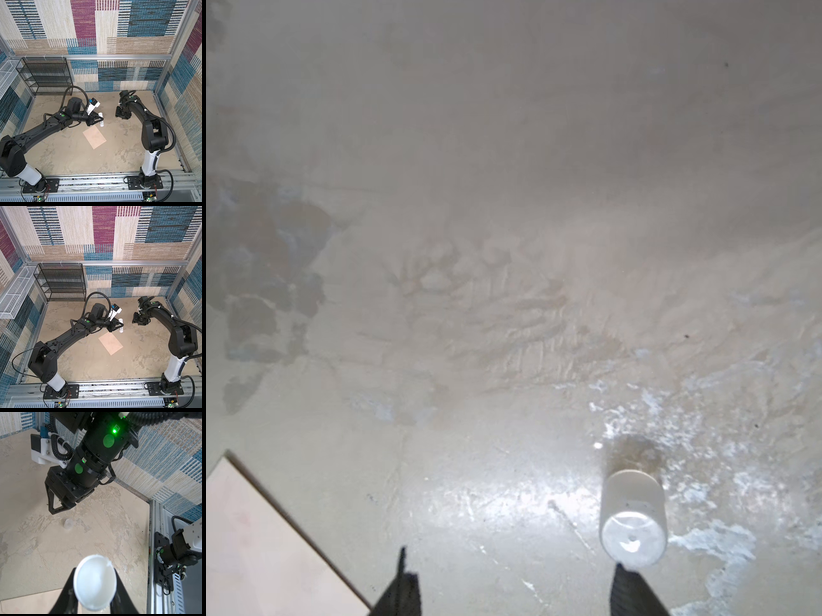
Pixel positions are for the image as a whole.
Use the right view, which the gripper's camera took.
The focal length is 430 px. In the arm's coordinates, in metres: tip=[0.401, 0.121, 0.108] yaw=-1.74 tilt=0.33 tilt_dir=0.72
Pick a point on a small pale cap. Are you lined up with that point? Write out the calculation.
Small pale cap: pixel (634, 517)
Going straight down, the gripper lands at: (569, 428)
Offset right in the image ≈ 0.028 m
Offset up in the image ≈ -0.021 m
Image right, in the arm's axes = (cos(yaw), sin(yaw)) = (cos(-1.74), sin(-1.74)) = (-0.168, -0.986)
Image up, in the arm's axes = (-sin(yaw), cos(yaw)) = (0.986, -0.168)
Move = offset right × image right + offset up × image up = 0.028 × (-0.168, -0.986) + (-0.021) × (0.986, -0.168) = (-0.025, -0.024) m
New position = tip + move = (0.401, 0.121) + (-0.025, -0.024) = (0.376, 0.097) m
Length of the move = √((-0.025)² + (-0.024)²) = 0.035 m
Lined up (within 0.02 m)? 0.035 ≥ 0.02, so no
